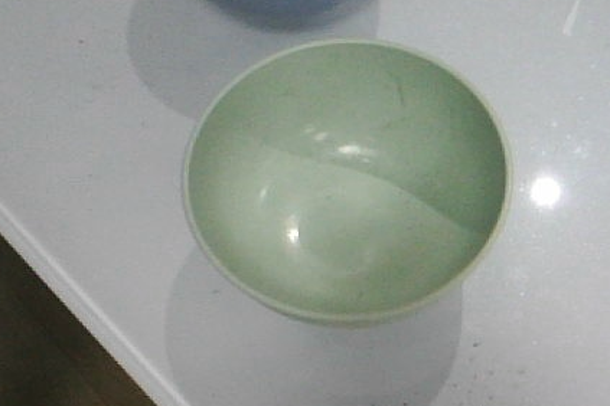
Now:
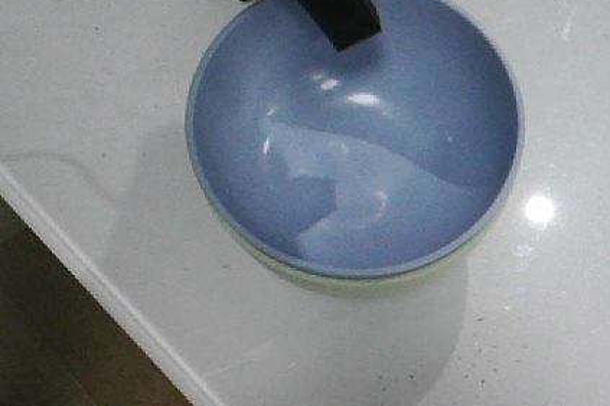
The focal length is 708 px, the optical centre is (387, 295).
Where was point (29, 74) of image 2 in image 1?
[13, 90]
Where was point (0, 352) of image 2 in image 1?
[3, 346]
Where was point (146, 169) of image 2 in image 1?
[134, 189]
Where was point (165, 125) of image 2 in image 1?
[153, 143]
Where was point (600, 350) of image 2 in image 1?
[599, 376]
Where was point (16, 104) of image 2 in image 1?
[0, 122]
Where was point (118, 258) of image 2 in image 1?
[107, 283]
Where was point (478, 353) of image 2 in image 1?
[473, 380]
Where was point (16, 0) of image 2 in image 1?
out of view
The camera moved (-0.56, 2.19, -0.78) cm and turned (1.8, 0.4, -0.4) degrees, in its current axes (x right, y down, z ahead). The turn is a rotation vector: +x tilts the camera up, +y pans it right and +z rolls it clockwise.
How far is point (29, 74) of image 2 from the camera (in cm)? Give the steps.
In image 1: (13, 90)
Lens distortion: small
Without the rotation = (13, 90) rotated by (-1.8, -0.4, 0.4) degrees = (11, 111)
Shift in y = 111 - 74 = 37 px
Pixels from centre = 111 - 295 = -184 px
Depth = (focal length · move down - pixels from centre · move ahead) / shift = (708 · 2.19 - (-184) · (-0.78)) / 37 = (1550.52 - 143.52) / 37 = 1407 / 37 = 38.0 cm
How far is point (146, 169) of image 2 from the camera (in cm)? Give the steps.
In image 1: (134, 189)
Lens distortion: small
Without the rotation = (134, 189) rotated by (-1.8, -0.4, 0.4) degrees = (130, 210)
Shift in y = 210 - 169 = 41 px
Pixels from centre = 210 - 295 = -85 px
Depth = (focal length · move down - pixels from centre · move ahead) / shift = (708 · 2.19 - (-85) · (-0.78)) / 41 = (1550.52 - 66.3) / 41 = 1484.22 / 41 = 36.2 cm
